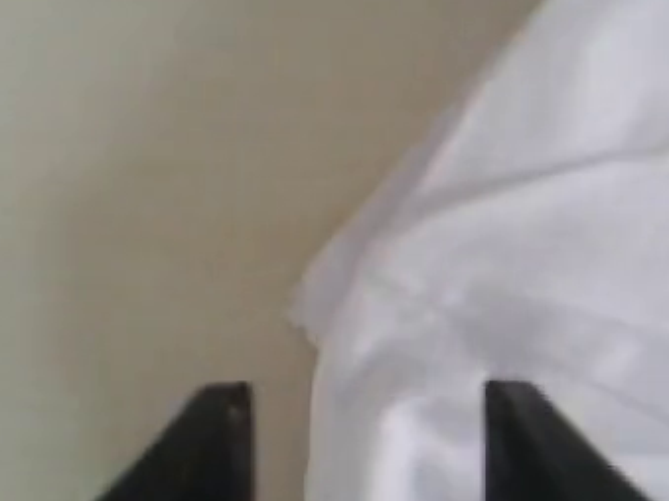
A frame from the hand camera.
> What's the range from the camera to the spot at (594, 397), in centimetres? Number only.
20
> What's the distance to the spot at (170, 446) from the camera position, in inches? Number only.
4
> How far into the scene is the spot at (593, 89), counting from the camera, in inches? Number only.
8
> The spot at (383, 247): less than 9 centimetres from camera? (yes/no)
No
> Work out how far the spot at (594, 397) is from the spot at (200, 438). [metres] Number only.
0.12
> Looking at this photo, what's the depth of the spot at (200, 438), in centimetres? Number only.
10
